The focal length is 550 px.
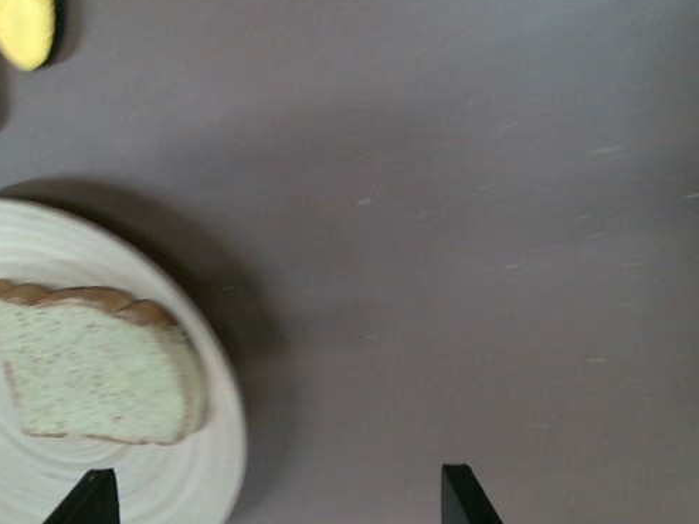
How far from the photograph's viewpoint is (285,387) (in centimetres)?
37.5

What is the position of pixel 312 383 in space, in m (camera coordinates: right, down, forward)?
(-0.025, 0.083, 0.371)

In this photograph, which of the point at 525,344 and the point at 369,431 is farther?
the point at 369,431

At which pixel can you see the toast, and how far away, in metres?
(94, 367), 0.339 metres

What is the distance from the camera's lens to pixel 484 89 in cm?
30.0

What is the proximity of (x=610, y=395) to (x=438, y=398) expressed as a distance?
0.105 m

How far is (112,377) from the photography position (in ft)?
1.114

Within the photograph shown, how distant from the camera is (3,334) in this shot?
33.9 centimetres

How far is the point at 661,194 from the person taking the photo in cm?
30.7

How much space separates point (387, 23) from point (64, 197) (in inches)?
9.01

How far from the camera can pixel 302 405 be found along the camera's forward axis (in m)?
0.378

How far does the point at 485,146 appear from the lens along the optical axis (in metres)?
0.309

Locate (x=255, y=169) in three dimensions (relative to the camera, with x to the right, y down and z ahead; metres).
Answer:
(-0.056, -0.055, 0.328)

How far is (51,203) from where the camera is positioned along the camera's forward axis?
35.0 cm

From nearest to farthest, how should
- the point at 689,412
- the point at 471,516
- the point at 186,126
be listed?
the point at 471,516 → the point at 186,126 → the point at 689,412

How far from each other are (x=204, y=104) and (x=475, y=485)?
0.861 feet

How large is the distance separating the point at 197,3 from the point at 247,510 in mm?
354

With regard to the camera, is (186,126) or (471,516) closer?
(471,516)
